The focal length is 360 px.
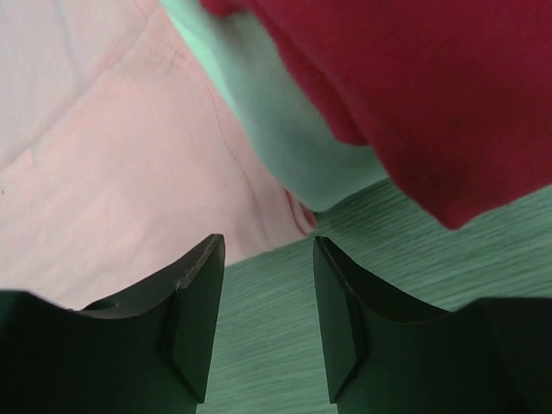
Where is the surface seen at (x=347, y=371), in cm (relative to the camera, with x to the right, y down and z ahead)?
(1.6, 3.8, 8.2)

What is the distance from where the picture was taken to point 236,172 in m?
0.172

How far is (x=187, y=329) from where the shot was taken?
0.089 meters

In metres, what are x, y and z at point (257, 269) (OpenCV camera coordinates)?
(-0.009, 0.032, 0.184)

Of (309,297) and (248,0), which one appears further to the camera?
(309,297)

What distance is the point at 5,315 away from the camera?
3.4 cm

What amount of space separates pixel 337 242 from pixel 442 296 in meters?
0.049

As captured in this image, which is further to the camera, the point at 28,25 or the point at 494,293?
the point at 28,25

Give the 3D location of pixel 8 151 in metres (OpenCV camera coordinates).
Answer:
(-0.184, -0.038, 0.242)

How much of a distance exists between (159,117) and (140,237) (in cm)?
7.4

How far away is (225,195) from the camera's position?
0.586 ft

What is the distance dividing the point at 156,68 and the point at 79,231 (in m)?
0.125

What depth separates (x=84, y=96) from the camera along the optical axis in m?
0.199

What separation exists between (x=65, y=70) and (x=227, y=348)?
0.185 metres

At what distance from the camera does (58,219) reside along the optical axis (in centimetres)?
24.0

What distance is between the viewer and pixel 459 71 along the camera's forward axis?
5.5 centimetres

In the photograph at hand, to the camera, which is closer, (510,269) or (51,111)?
(510,269)

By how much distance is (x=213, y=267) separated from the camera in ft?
0.406

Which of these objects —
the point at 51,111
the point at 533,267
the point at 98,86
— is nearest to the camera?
the point at 533,267

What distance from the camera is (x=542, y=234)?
0.421ft

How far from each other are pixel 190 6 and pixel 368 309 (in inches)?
3.06

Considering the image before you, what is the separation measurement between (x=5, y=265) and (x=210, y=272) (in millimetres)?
262

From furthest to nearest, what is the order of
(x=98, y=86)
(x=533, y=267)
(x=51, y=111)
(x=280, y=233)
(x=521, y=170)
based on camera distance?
1. (x=51, y=111)
2. (x=98, y=86)
3. (x=280, y=233)
4. (x=533, y=267)
5. (x=521, y=170)
